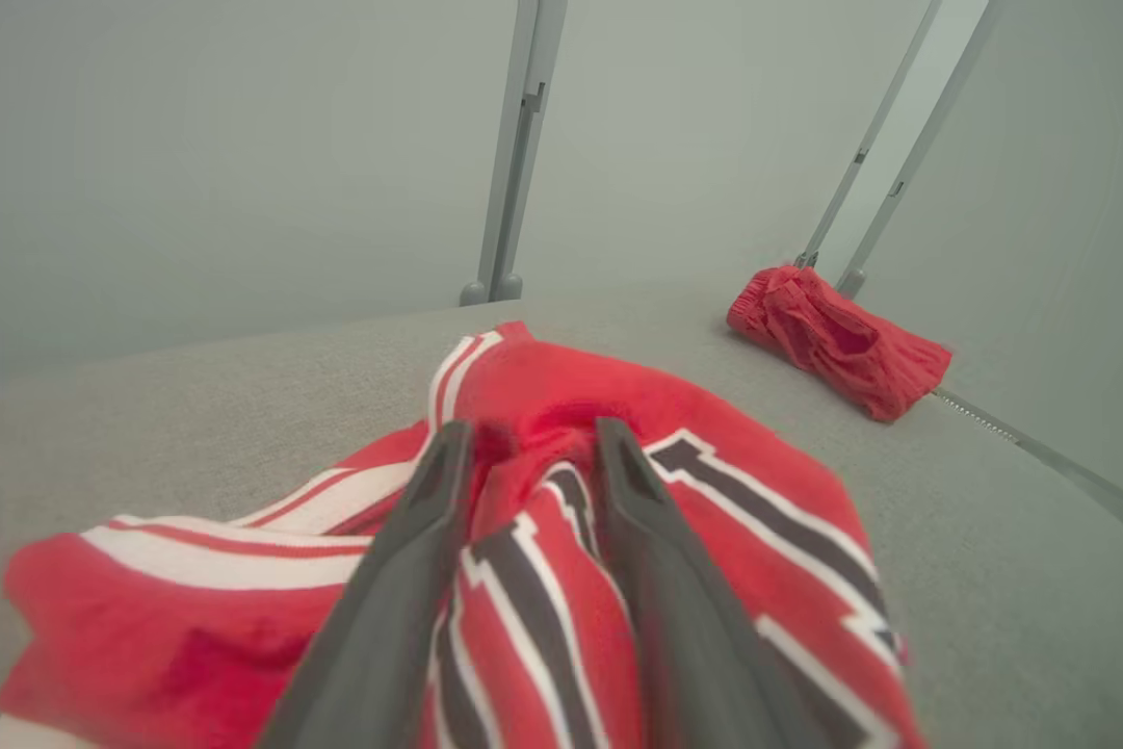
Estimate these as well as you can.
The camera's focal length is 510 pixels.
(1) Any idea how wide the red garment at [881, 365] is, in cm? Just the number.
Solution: 5.7
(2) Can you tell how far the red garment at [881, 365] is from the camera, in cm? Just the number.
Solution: 35.0
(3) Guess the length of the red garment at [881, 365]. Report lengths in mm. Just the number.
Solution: 150
